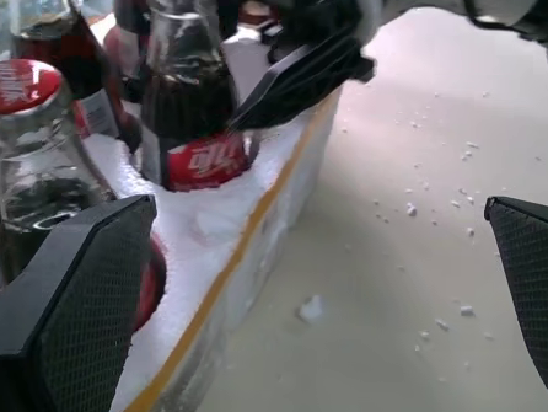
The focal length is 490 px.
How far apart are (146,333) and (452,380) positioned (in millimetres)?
174

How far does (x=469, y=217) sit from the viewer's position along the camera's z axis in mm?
349

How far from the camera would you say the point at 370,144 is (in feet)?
1.306

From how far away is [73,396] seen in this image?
0.219 feet

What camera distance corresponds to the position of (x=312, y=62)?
22.3 cm

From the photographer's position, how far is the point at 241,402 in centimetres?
25.2

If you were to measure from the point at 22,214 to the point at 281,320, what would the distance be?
0.565ft

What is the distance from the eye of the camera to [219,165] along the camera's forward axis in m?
0.225

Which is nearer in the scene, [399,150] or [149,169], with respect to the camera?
[149,169]

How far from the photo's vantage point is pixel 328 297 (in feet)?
0.971

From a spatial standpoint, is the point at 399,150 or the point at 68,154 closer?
the point at 68,154

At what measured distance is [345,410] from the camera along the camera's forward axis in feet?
0.827

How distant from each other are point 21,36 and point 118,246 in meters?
0.182

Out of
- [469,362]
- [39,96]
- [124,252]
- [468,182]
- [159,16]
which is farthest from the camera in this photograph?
[468,182]

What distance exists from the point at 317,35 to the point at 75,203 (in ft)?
0.454

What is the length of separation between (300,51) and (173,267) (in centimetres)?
11.4

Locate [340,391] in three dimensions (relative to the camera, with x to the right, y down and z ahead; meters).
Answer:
(0.035, 0.097, 0.258)

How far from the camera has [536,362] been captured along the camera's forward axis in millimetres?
86

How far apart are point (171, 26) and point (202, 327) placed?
0.389 feet

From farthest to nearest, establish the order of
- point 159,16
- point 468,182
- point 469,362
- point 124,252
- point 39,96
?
point 468,182, point 469,362, point 159,16, point 39,96, point 124,252

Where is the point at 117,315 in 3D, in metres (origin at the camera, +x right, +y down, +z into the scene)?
(-0.026, 0.018, 0.082)

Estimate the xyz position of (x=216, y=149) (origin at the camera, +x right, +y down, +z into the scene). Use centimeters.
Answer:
(-2.6, -2.6, 22.0)

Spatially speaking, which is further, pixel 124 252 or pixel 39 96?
pixel 39 96
